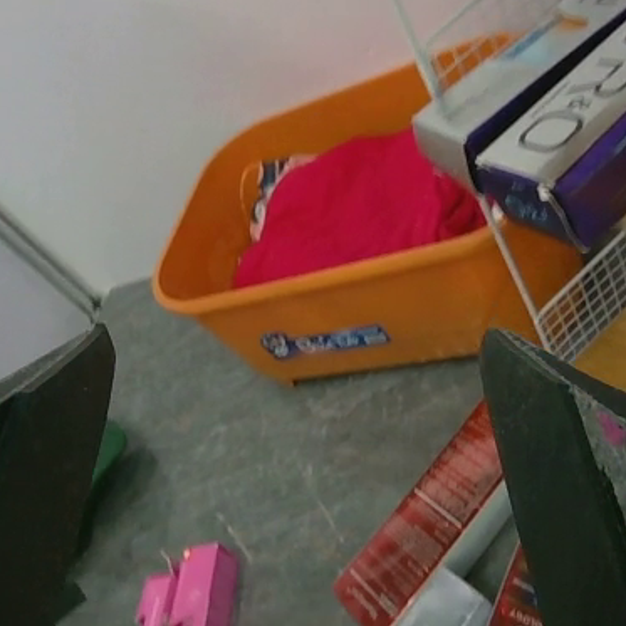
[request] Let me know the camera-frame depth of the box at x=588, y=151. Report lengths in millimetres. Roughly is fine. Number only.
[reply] 267
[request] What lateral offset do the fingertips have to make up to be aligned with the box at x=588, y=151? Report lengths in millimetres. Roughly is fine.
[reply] 119 to the right
